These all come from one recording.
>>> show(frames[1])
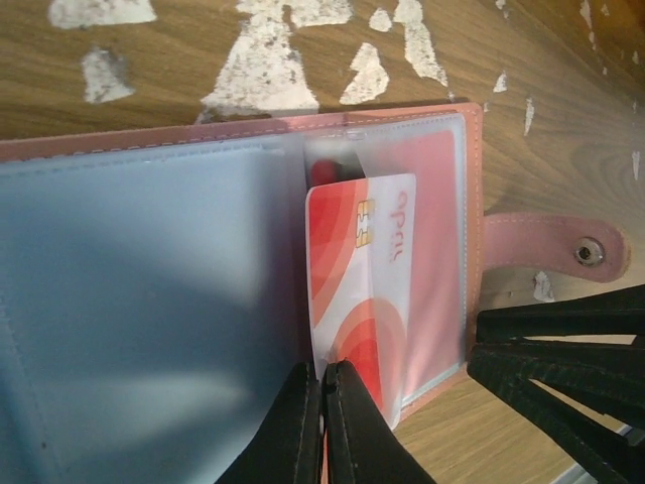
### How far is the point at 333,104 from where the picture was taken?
102 millimeters

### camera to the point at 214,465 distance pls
92 millimeters

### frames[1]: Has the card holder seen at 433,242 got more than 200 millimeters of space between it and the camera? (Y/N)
N

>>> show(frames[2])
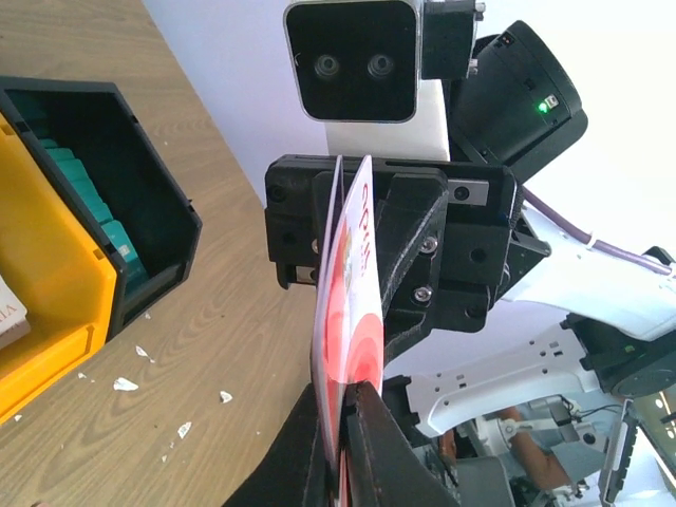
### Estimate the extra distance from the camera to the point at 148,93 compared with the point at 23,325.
259 millimeters

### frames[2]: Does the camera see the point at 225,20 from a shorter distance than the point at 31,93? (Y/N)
N

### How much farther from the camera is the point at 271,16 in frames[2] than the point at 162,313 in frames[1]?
561 millimeters

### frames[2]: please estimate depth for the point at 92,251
264 millimeters

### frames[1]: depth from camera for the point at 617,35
192 millimeters

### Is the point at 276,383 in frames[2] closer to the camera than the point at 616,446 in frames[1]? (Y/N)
N

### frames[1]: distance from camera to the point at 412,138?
115 millimeters

